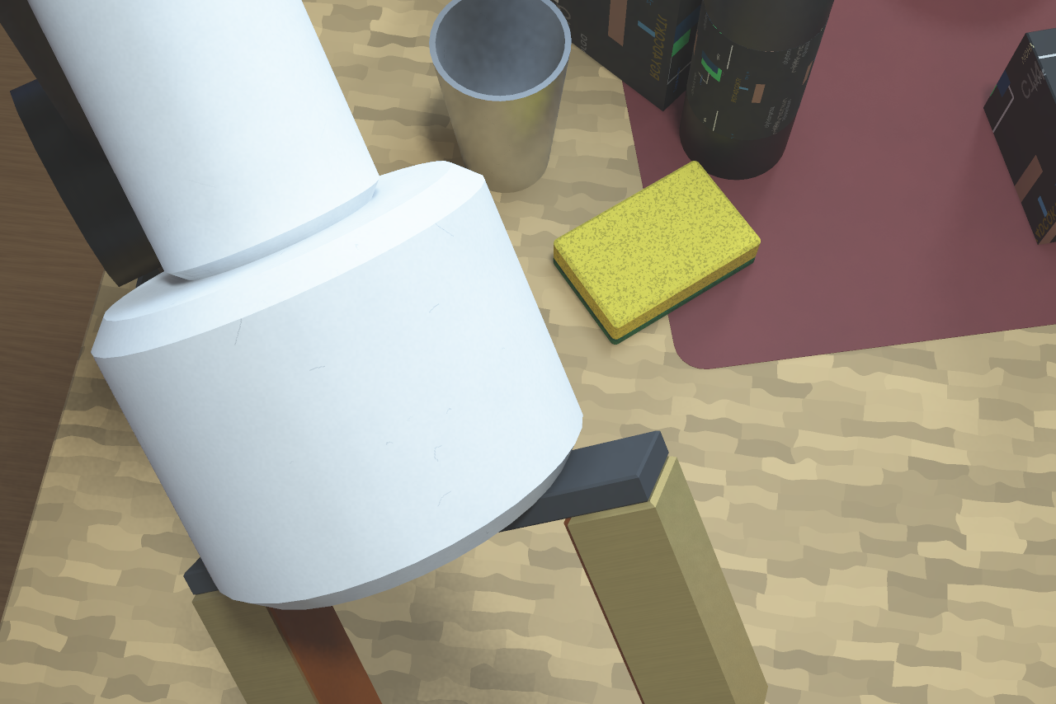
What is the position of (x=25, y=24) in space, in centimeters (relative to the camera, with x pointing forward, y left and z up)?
(36.7, 14.7, 9.6)

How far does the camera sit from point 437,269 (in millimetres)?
219

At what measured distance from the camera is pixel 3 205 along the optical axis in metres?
1.698

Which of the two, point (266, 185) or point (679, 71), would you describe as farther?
point (679, 71)

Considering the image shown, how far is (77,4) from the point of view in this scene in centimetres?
21.3

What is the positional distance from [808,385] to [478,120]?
0.214m

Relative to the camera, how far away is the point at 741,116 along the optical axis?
0.629 meters

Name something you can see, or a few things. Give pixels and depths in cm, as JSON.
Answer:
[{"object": "sponge", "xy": [655, 251], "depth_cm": 64.1}]

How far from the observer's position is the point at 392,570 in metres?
0.222

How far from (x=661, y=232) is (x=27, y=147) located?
1348 mm

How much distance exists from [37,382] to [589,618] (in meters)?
1.202

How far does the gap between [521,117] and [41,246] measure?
1250 mm

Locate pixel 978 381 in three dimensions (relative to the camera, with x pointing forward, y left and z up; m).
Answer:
(0.638, -0.230, -0.015)

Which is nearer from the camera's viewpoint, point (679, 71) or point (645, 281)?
point (645, 281)

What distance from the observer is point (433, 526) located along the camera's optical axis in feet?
0.728

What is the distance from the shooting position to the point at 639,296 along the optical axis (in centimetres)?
63.1

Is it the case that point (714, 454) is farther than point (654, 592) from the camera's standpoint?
Yes

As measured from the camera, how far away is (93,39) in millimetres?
215
